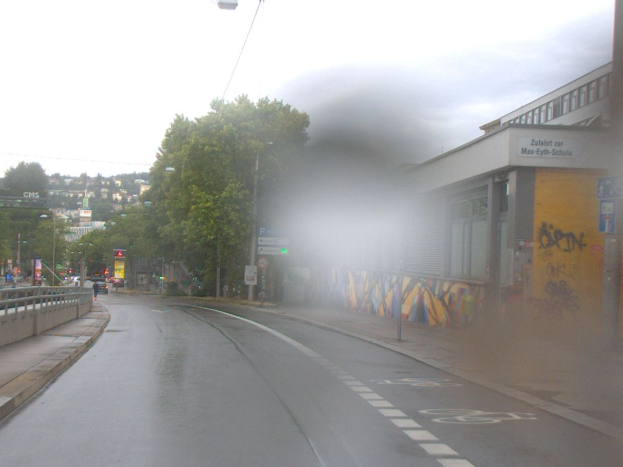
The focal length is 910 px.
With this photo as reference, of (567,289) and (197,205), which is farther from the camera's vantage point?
(197,205)

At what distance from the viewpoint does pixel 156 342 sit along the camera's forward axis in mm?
21363

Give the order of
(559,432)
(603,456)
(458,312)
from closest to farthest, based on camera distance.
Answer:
(603,456) → (559,432) → (458,312)

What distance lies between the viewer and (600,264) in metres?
20.7

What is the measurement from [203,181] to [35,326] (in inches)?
1595

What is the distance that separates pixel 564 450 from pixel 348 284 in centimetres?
4196

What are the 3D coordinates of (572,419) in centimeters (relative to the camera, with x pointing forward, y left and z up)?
(983, -278, -190)

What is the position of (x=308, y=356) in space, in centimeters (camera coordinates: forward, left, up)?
(1761, 6, -227)

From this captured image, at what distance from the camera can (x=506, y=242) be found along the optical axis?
2245 centimetres

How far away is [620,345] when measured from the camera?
18.3 meters

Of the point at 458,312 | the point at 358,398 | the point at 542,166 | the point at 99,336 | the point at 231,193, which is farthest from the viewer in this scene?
the point at 231,193

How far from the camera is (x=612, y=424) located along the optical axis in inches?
369

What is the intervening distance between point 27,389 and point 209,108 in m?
51.8

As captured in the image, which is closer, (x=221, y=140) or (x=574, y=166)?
(x=574, y=166)

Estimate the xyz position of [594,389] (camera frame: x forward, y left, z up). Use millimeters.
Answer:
(12259, -3757, -1991)

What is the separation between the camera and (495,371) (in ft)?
48.1

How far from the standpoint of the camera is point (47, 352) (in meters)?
15.9

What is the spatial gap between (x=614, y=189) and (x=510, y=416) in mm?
9219

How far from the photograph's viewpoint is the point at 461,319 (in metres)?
25.0

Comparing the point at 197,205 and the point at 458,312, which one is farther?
the point at 197,205

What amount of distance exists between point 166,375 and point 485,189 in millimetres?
12761

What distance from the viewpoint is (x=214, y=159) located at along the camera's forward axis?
62.0 meters

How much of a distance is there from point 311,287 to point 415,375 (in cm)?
6146
